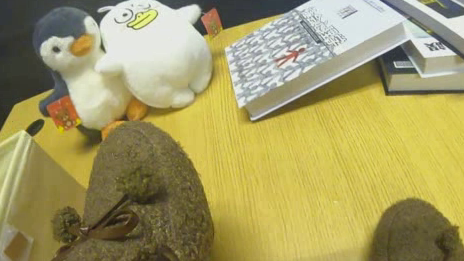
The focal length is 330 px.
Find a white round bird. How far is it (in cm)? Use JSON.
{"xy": [154, 42], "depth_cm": 43.5}
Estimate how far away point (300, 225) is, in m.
0.30
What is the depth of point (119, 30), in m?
0.44
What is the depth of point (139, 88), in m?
0.47
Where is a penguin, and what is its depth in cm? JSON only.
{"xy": [65, 32], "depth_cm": 40.1}
